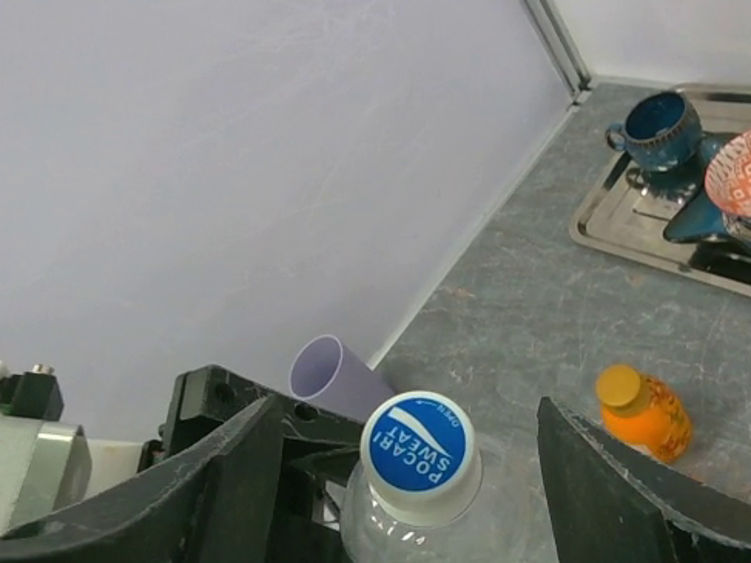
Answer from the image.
The real width of the blue-and-white cap is roughly 0.028 m.
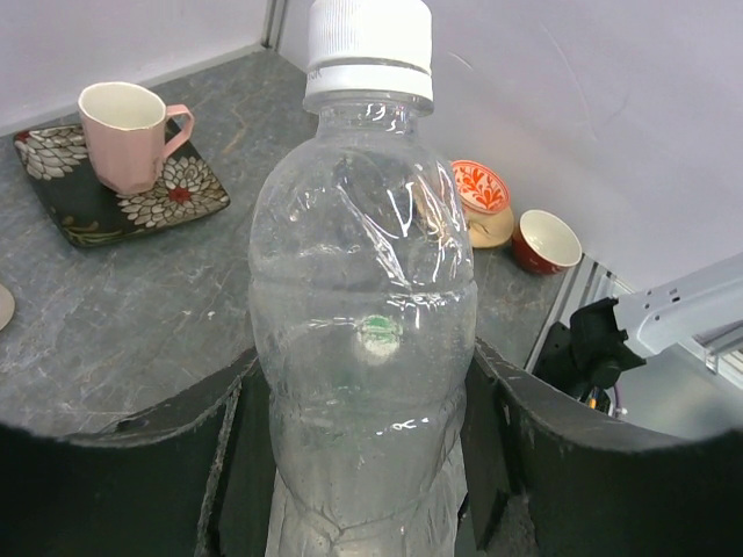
The real width of the red-patterned bowl located at <548, 248> is roughly 0.118 m.
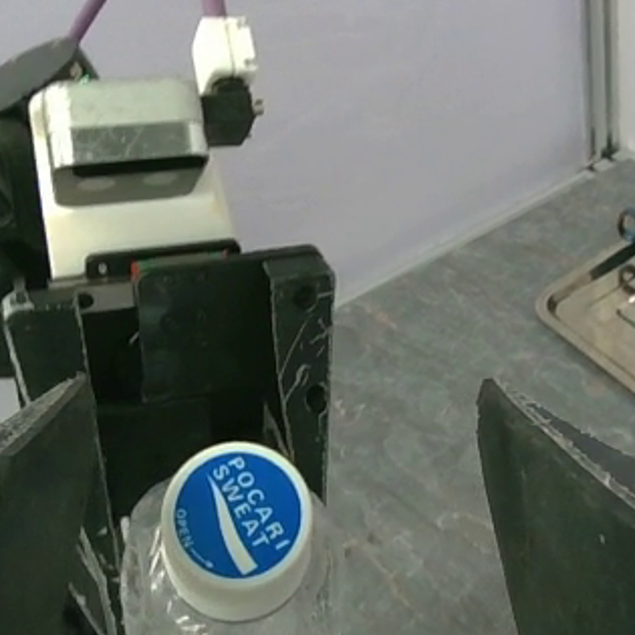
The real width of the blue-and-white bottle cap is roughly 0.028 m.
